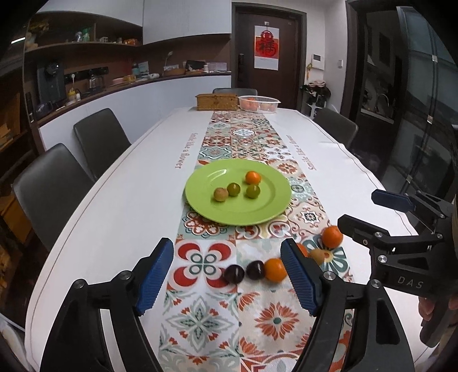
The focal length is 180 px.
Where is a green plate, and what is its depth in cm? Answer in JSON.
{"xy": [239, 211], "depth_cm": 32.4}
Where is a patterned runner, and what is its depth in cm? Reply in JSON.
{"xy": [250, 326], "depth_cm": 17.2}
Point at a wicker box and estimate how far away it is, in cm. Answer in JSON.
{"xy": [220, 101], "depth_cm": 96.1}
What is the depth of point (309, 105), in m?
1.83
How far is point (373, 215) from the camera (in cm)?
31.1
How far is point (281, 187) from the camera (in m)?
0.36
